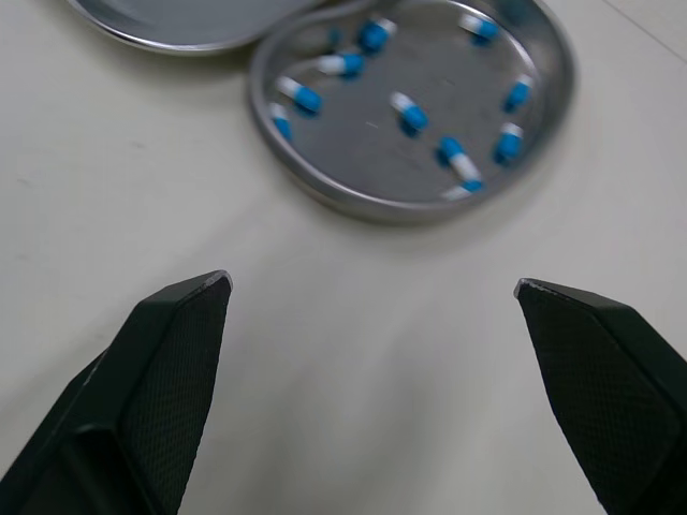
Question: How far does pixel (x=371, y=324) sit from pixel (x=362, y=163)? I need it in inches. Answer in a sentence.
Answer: That's roughly 2.9 inches.

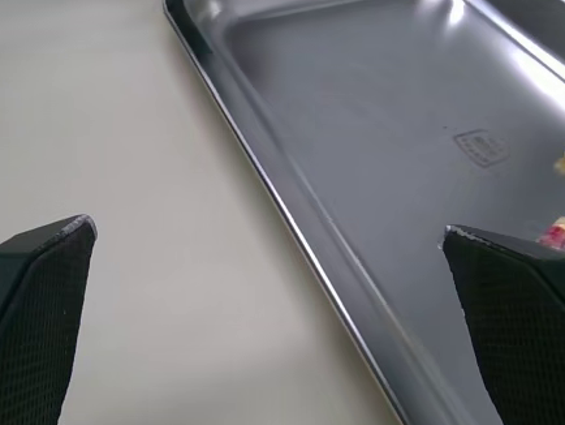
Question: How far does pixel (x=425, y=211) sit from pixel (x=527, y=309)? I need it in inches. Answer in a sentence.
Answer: That's roughly 5.4 inches.

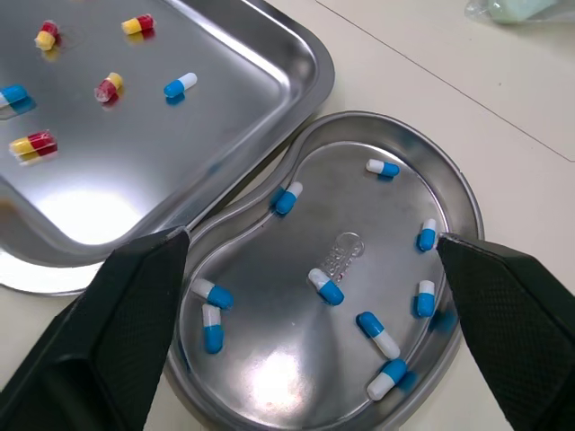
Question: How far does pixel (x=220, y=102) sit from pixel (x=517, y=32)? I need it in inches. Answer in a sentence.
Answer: That's roughly 11.5 inches.

